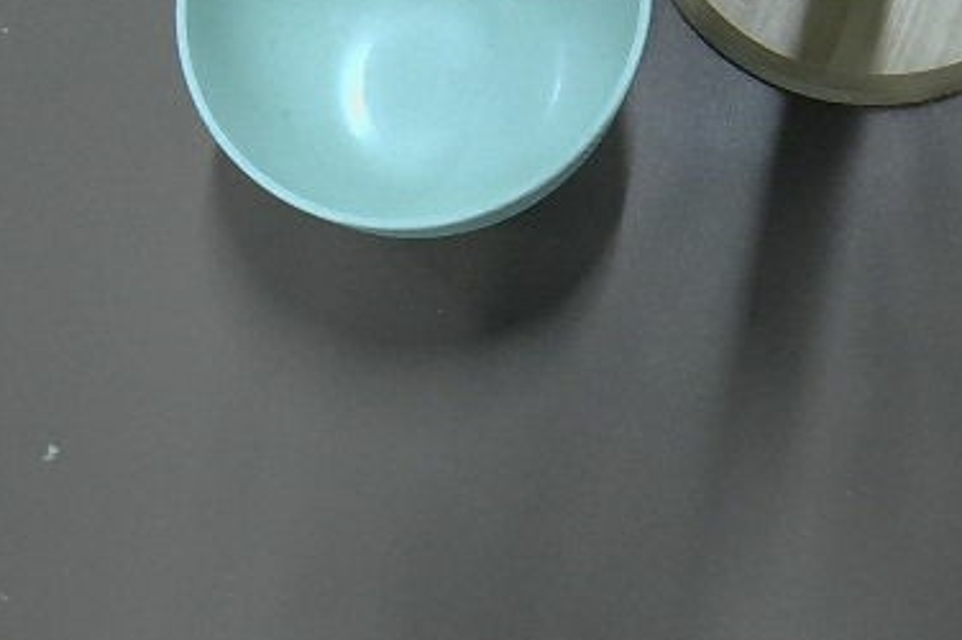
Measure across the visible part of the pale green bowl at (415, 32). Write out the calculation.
True size ≈ 13.0 cm
Edge pixels: (180, 47), (643, 47)
Size in pixels = 643 - 180 = 463 px
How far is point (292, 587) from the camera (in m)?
0.371
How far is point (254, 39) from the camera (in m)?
0.355
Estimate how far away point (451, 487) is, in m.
0.369
